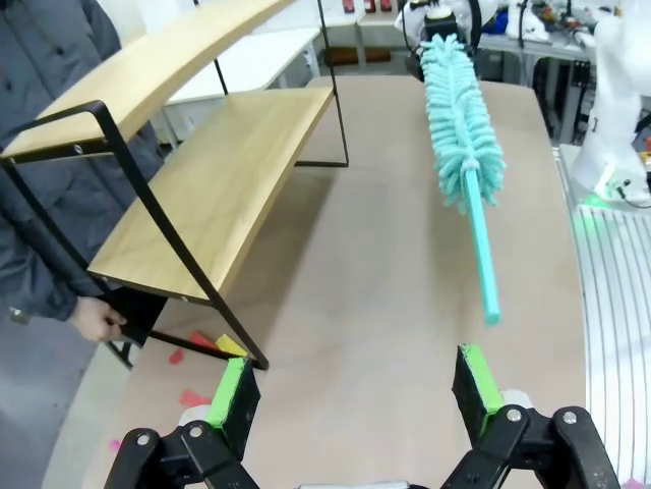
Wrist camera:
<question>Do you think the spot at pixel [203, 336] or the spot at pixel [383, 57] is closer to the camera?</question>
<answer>The spot at pixel [203, 336]</answer>
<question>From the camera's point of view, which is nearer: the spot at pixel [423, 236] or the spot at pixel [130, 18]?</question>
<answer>The spot at pixel [423, 236]</answer>
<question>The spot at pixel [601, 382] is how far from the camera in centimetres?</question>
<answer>46.1 cm</answer>
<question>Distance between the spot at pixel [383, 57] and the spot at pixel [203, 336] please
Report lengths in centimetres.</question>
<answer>316.9 cm</answer>
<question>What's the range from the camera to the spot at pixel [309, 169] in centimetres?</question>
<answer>68.7 cm</answer>
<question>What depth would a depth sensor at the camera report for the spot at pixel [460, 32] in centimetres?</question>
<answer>47.9 cm</answer>
